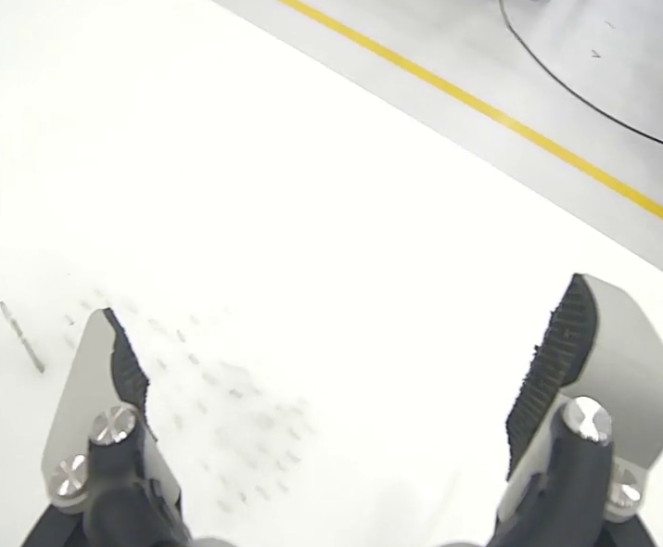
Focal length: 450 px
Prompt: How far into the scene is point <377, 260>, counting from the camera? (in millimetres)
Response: ~302 mm

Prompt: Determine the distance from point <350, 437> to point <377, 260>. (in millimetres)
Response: ~122 mm

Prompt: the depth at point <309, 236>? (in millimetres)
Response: ~300 mm

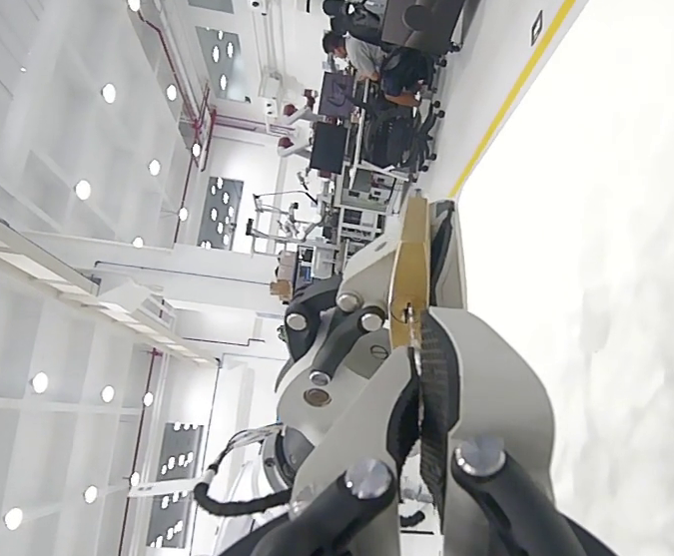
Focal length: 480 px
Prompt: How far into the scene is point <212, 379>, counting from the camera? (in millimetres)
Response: ~7168 mm

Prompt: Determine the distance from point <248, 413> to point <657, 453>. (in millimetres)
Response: ~7174 mm

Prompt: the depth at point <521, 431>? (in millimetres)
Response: ~104 mm

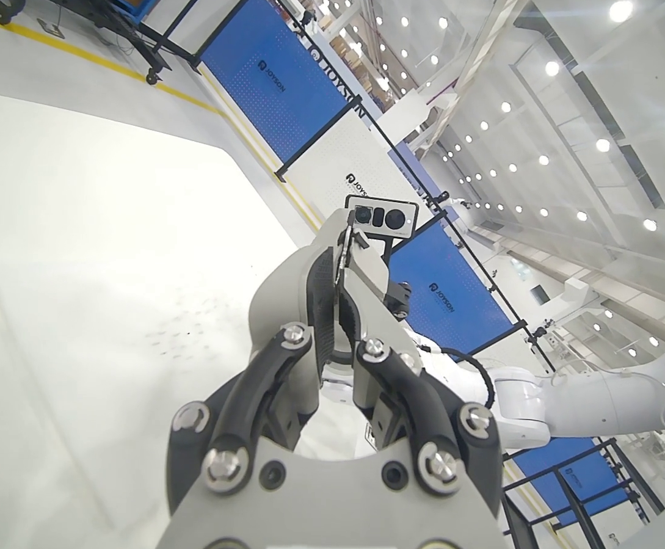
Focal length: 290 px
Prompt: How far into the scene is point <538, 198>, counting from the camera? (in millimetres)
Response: ~6072 mm

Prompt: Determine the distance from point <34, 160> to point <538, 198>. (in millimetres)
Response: ~7655 mm

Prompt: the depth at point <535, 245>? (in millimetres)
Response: ~6419 mm

